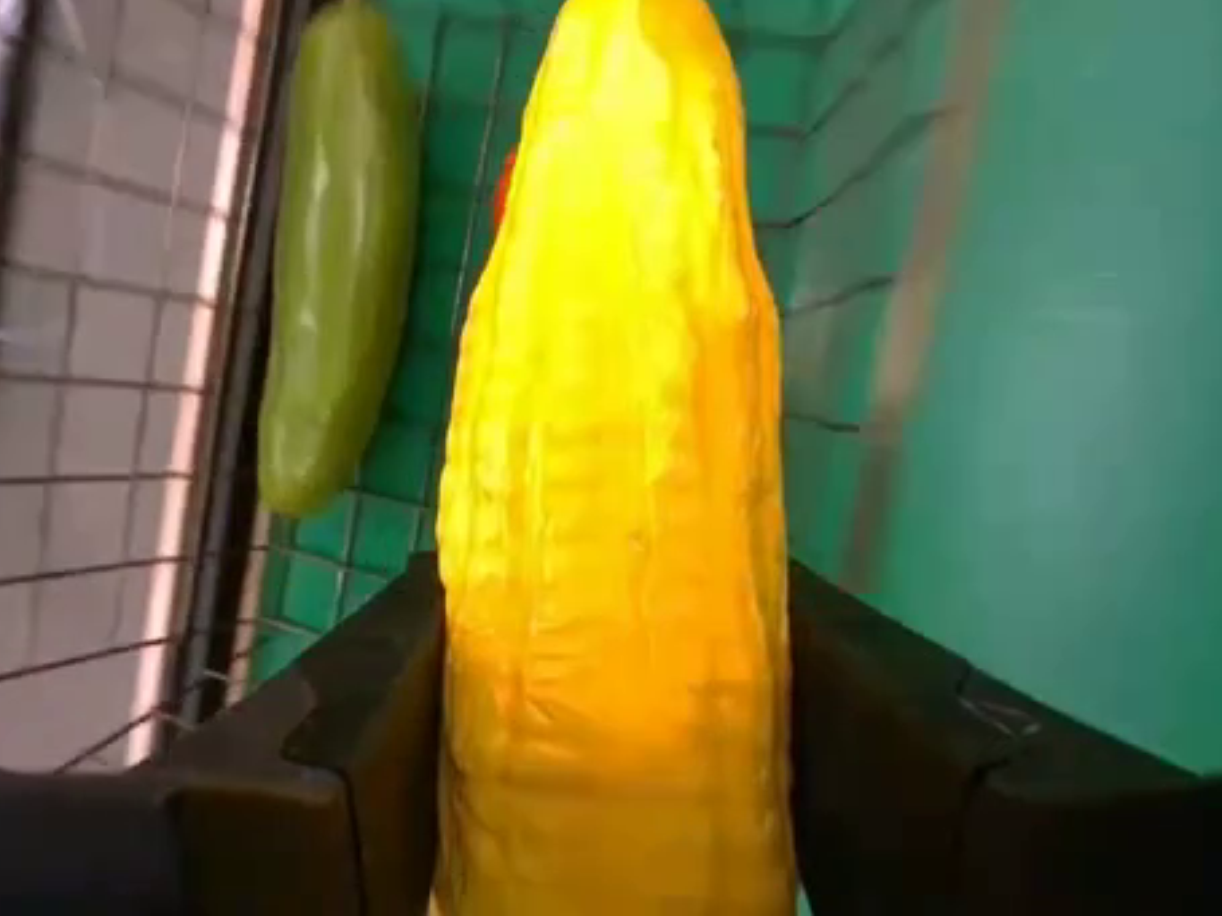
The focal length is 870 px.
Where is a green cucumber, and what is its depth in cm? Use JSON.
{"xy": [329, 245], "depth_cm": 26.3}
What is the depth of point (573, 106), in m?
0.092
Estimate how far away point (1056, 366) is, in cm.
24.0
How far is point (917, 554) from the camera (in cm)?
25.2
